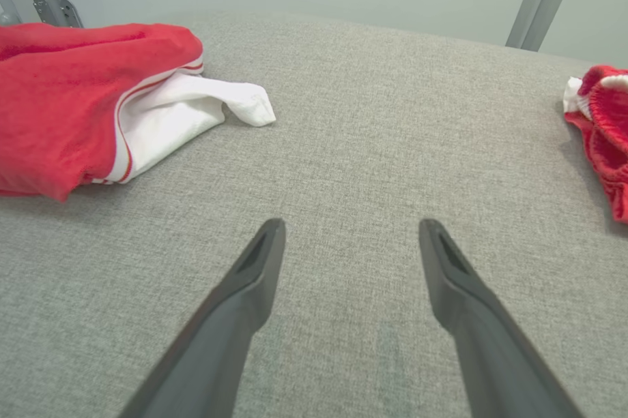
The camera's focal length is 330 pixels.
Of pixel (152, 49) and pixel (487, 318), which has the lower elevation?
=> It's pixel (152, 49).
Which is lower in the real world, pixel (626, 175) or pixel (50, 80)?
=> It's pixel (626, 175).
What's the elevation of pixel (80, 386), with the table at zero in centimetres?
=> It's 0.0cm up.
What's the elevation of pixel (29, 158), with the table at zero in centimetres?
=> Its height is 4.0cm.
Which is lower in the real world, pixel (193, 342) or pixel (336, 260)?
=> It's pixel (336, 260).
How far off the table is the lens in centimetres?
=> It's 14.3cm up.
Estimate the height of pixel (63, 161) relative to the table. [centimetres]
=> It's 3.6cm up.
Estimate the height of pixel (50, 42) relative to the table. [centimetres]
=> Its height is 6.1cm.
